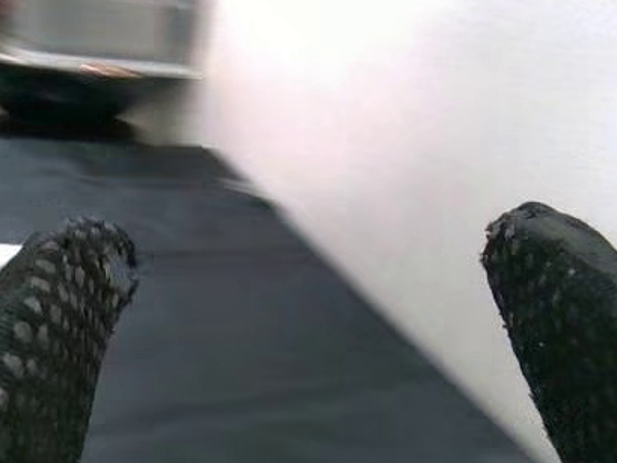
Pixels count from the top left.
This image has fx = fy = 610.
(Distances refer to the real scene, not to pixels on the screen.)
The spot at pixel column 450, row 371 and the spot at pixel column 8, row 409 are 441 mm apart.
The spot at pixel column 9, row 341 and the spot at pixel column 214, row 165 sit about 784 mm from each other.
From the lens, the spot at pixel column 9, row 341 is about 63 mm away.
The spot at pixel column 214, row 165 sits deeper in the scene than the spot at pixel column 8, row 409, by 774 mm.
